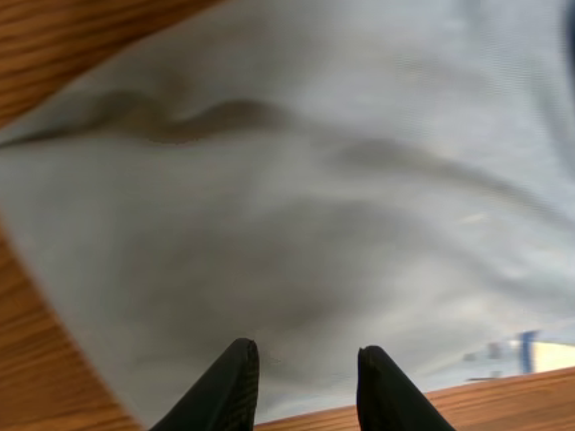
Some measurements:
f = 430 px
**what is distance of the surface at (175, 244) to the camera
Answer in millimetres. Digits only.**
180

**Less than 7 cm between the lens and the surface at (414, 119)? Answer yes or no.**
No

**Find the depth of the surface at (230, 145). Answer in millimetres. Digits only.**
163

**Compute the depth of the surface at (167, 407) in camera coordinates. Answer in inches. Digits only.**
8.6

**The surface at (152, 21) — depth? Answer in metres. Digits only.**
0.146

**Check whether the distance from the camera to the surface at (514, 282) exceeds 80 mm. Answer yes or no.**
Yes

